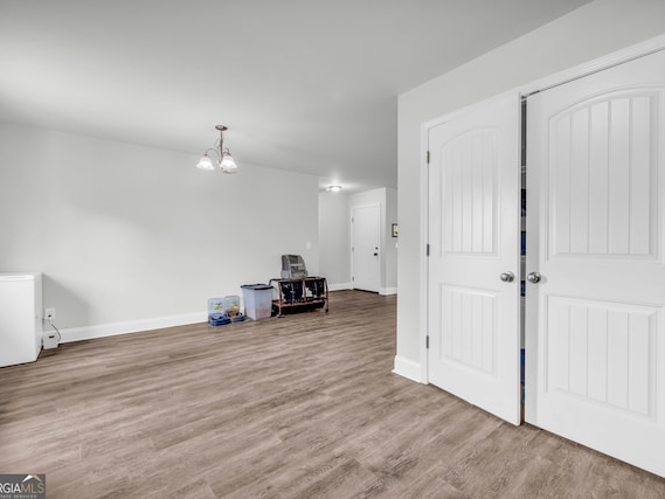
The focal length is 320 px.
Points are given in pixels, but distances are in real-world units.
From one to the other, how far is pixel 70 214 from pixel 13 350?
1.56 m

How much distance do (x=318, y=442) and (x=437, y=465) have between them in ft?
2.10

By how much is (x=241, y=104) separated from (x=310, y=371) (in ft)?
8.30

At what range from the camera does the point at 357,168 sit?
5.46 m

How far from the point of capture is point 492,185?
2.02m

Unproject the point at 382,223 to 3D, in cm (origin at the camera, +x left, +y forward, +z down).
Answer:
(-117, 726, -60)

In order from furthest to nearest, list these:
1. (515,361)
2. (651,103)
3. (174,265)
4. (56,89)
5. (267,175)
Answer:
(267,175) > (174,265) > (56,89) > (515,361) > (651,103)

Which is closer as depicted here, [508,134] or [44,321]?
[508,134]

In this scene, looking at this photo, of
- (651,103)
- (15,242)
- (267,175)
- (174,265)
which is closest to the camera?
(651,103)

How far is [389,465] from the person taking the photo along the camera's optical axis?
5.14 feet

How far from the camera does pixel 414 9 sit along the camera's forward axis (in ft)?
5.74

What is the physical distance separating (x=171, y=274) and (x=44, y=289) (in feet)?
4.22

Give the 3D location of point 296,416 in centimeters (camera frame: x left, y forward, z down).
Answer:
(23, 204, 108)

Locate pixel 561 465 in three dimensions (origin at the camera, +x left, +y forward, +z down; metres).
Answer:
(-1.14, 1.52, 1.07)

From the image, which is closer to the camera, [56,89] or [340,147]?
[56,89]

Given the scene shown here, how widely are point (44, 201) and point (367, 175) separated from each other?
4.62 m

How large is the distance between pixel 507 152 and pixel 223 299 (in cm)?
420

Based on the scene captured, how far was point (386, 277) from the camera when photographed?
7.23 metres

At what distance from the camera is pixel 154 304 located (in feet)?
14.4

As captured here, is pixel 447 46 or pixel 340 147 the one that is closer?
pixel 447 46

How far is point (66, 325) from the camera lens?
3.83 metres

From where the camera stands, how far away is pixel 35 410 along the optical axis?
2210 mm

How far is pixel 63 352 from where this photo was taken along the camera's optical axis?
347 cm
